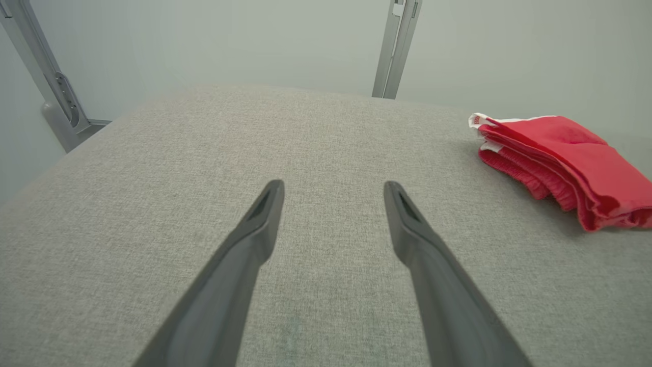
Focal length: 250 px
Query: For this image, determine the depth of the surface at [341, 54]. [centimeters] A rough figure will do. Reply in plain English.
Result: The surface at [341, 54] has a depth from the camera of 68cm.
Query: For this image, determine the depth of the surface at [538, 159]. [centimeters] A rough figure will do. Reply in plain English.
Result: The surface at [538, 159] has a depth from the camera of 23cm.
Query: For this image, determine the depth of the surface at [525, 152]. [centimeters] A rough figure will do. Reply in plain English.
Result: The surface at [525, 152] has a depth from the camera of 24cm.
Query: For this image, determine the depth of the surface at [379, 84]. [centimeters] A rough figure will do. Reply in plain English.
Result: The surface at [379, 84] has a depth from the camera of 73cm.
